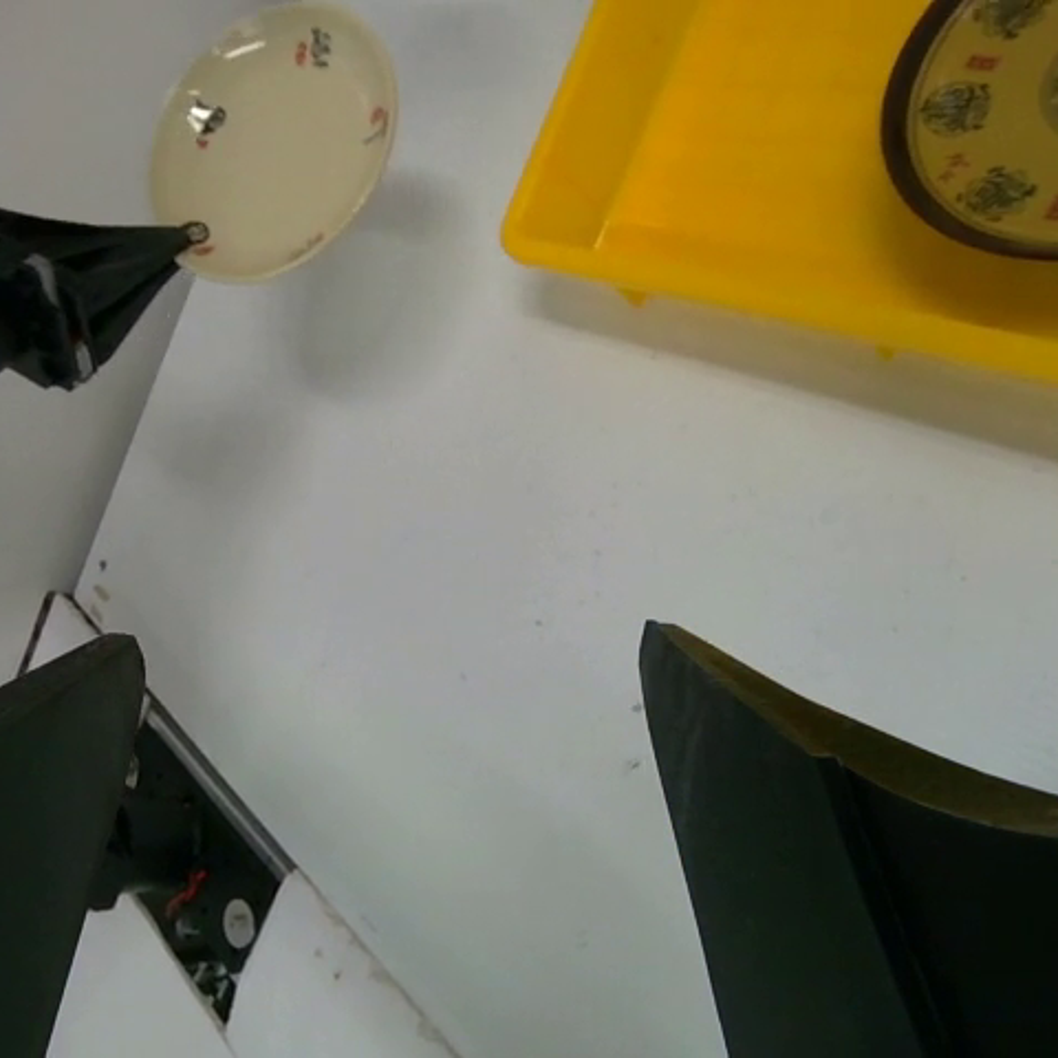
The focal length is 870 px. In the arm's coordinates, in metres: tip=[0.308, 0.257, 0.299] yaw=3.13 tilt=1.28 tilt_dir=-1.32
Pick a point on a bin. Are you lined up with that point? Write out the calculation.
Bin: pixel (706, 197)
Spot straight below the gripper: (854, 738)
Offset right in the picture ≈ -0.024 m
Offset up in the picture ≈ 0.260 m
Picture right, in the arm's axes = (cos(yaw), sin(yaw)) = (cos(3.13), sin(3.13)) = (-1.000, 0.012)
Picture up, in the arm's axes = (-sin(yaw), cos(yaw)) = (-0.012, -1.000)
Move = offset right · picture right + offset up · picture up = -0.024 · (-1.000, 0.012) + 0.260 · (-0.012, -1.000) = (0.021, -0.260) m
New position = tip + move = (0.308, 0.257) + (0.021, -0.260) = (0.329, -0.003) m
Distance to move = √(0.021² + (-0.260)²) = 0.261 m
Lined up (within 0.02 m)? 0.261 ≥ 0.02, so no
